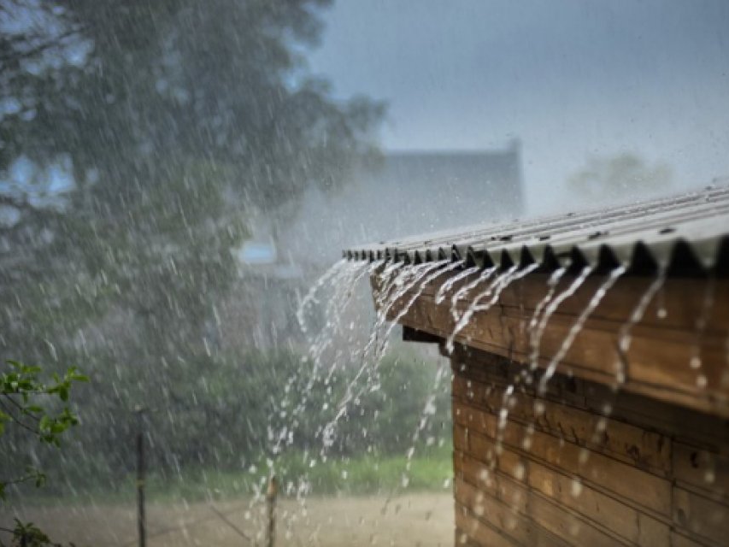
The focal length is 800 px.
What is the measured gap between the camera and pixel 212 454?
17383mm

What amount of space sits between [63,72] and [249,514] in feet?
33.3

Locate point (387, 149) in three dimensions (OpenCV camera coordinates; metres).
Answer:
(0.95, -5.07, 32.68)

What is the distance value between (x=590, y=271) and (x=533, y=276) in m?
0.41

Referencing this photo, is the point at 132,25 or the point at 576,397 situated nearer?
the point at 576,397

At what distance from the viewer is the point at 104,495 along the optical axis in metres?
15.9

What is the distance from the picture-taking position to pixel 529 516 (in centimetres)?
320

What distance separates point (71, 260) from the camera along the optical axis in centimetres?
1635

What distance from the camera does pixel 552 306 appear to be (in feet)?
6.30

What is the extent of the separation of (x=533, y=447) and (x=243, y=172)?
1735 centimetres

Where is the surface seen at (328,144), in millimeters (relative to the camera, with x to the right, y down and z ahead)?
(-957, -3454, 21242)

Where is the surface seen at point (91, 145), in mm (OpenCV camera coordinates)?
(-6129, -2864, 17887)

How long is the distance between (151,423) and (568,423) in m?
15.5

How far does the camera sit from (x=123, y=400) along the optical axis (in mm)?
17052

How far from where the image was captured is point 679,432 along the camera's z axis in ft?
6.93

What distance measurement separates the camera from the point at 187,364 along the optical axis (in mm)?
17919

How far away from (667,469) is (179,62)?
62.8ft

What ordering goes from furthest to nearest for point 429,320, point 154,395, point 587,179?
1. point 587,179
2. point 154,395
3. point 429,320

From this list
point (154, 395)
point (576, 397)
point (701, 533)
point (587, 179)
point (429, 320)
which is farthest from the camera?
point (587, 179)

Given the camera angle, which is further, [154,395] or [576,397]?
[154,395]

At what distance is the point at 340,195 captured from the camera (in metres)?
21.7

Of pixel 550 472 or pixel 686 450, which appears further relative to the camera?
pixel 550 472

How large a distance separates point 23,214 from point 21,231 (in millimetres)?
354
